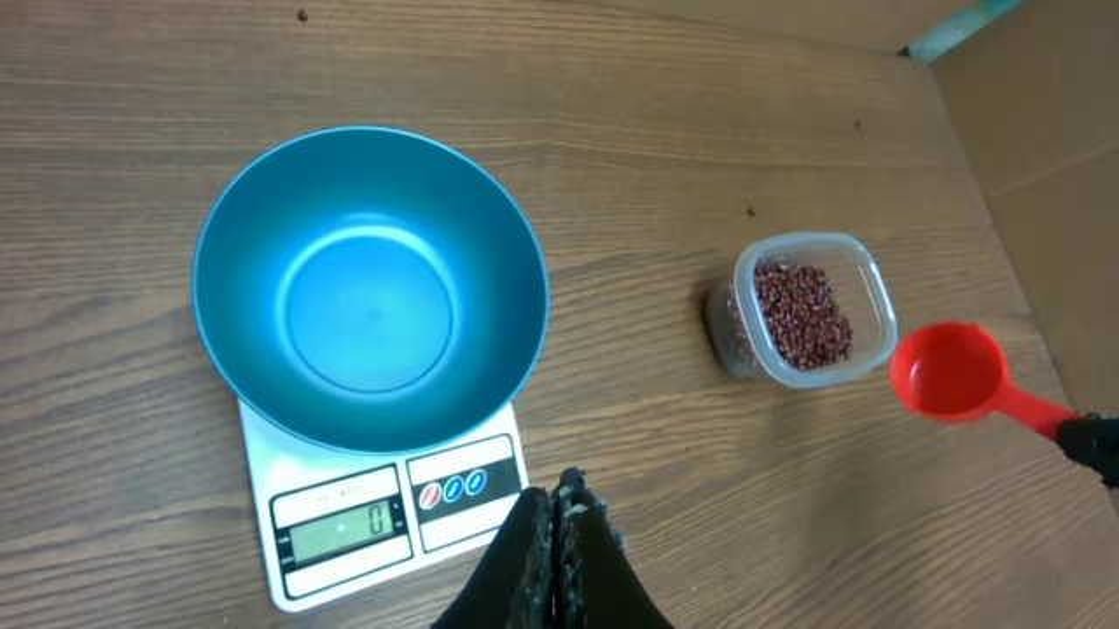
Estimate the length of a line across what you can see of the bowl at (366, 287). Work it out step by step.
Actual size ≈ 16.6 cm
Opposite edges: (193, 290), (548, 290)
Size in pixels = 548 − 193 = 355 px
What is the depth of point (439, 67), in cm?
44.5
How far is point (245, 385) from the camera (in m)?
0.249
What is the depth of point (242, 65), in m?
0.379
